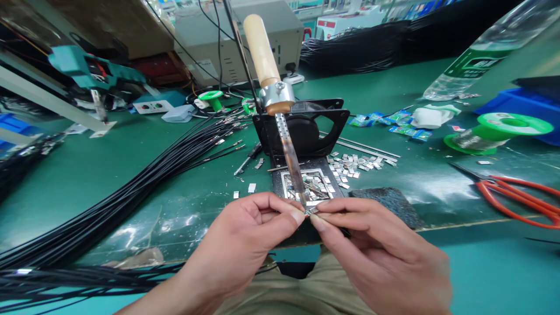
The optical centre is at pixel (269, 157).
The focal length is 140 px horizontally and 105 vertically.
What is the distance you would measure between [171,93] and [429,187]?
75.0cm

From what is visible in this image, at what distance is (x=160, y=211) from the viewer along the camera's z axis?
0.239 metres

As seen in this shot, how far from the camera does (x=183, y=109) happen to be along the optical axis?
43.1 cm

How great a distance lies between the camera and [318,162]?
251mm

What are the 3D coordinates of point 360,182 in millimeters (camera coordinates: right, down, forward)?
(150, 54, 226)

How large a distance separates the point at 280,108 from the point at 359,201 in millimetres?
149

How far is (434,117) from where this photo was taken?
0.279 meters

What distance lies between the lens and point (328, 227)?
0.134m

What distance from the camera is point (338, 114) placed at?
16.8 centimetres

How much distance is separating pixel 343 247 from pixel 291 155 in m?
0.119

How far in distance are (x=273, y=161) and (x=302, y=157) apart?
0.189 feet

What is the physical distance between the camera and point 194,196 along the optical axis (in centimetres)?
25.0

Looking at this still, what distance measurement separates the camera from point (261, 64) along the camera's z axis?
5.20 inches

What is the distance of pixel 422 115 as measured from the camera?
0.952ft

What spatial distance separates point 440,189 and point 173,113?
0.649m

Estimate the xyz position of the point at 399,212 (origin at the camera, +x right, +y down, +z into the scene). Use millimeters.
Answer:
(173, 95, 181)

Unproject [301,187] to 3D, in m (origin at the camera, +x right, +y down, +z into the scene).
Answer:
(0.034, 0.041, 0.144)

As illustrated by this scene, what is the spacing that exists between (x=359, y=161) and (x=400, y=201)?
95 millimetres
